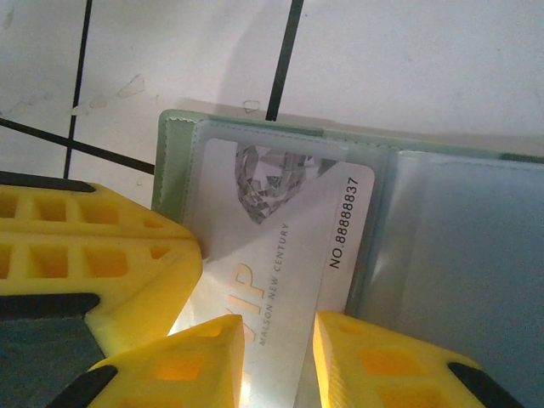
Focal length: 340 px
1. Relative to the gripper, how far over to the left or right is the credit card located at x=289, y=256? Measure in cm.
right by 0.3
2. Approach-axis distance from fingertips to the credit card located at x=289, y=256, please. Measure in cm.
1.4
3. Camera frame question: should the TCP go up or down to point at the credit card located at x=289, y=256?
up
